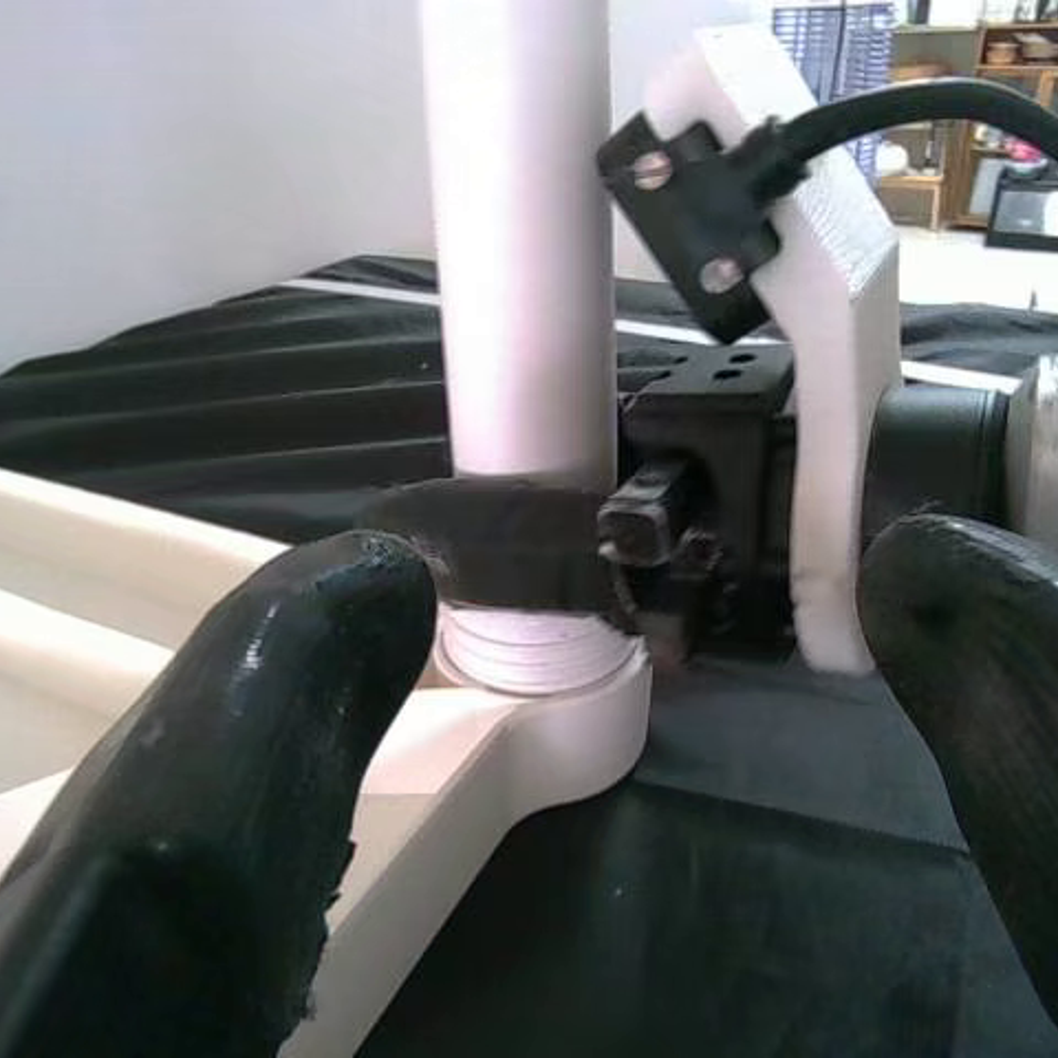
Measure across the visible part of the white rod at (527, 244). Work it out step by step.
Physical size ≈ 4.0 cm
Edge pixels: (438, 247), (610, 243)
Size in the image = √((610 - 438)² + (247 - 243)²) = 172 px
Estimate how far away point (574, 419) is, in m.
0.216
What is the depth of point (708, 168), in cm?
15.8
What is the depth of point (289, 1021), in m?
0.069
